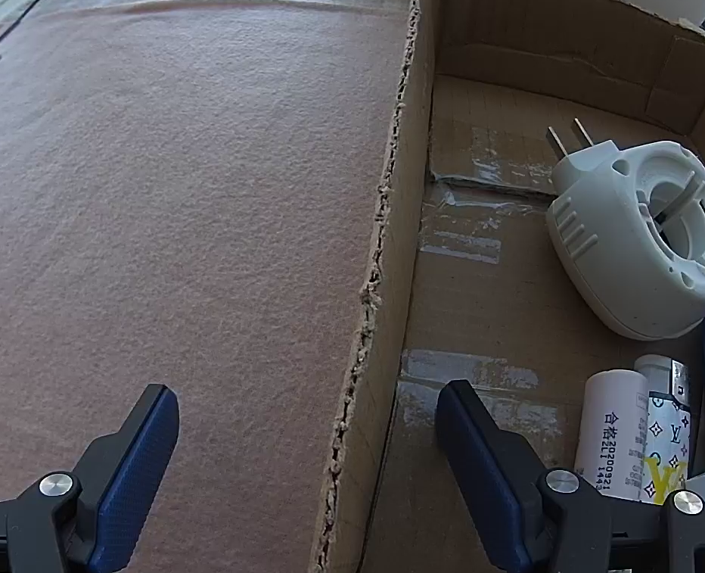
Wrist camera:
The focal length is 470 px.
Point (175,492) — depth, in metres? 0.117 m, roughly.
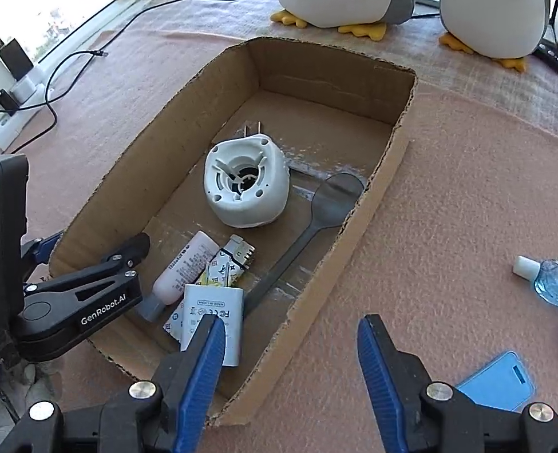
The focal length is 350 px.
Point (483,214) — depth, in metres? 0.228 m, roughly.
